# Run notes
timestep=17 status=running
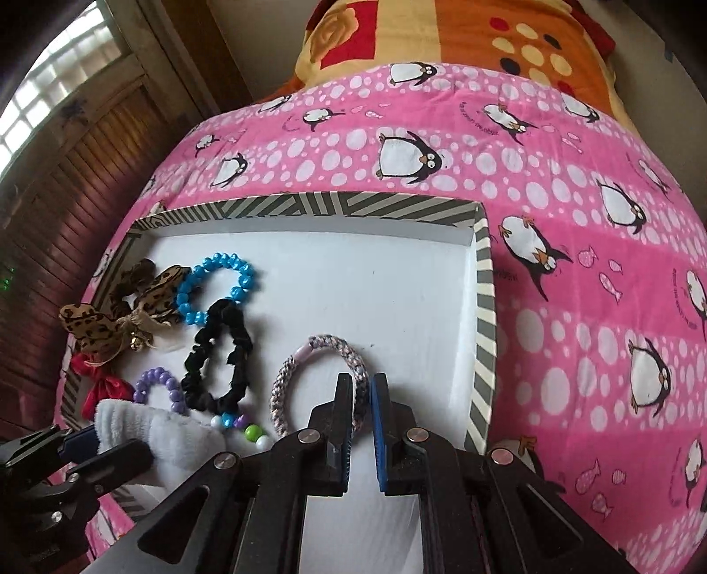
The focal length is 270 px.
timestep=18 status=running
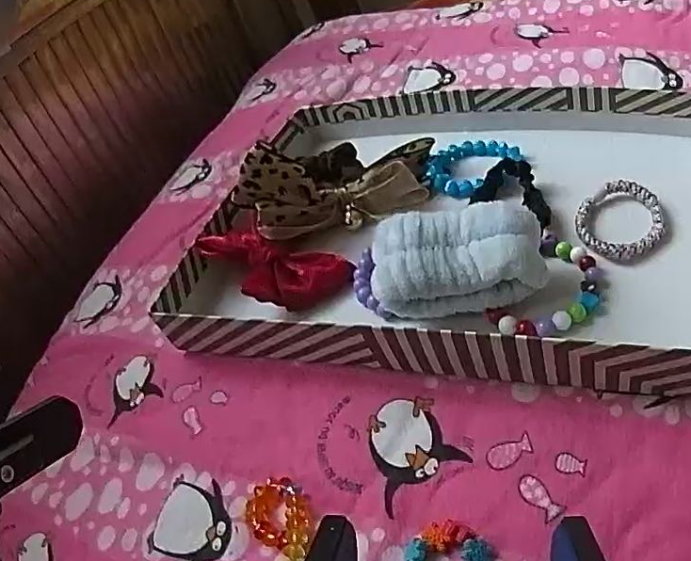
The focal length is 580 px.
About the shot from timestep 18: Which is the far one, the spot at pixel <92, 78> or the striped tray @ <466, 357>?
the spot at pixel <92, 78>
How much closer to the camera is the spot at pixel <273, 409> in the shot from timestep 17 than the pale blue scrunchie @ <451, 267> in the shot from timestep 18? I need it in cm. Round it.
14 centimeters
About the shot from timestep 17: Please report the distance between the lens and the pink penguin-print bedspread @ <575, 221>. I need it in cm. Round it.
14 centimeters
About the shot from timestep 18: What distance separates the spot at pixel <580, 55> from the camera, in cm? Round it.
44 centimeters
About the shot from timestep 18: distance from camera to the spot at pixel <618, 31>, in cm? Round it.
45 centimeters
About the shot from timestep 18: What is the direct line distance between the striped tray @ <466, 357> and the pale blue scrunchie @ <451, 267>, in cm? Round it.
4 centimeters
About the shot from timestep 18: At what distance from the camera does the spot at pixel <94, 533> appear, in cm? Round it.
28 centimeters
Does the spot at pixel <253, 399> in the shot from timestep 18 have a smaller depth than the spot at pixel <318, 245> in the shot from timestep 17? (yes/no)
no
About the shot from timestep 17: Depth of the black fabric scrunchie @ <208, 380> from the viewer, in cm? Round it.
15 centimeters
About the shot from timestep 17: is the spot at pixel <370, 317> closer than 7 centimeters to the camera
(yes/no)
no
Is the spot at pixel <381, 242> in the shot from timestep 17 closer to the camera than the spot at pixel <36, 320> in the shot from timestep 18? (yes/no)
yes
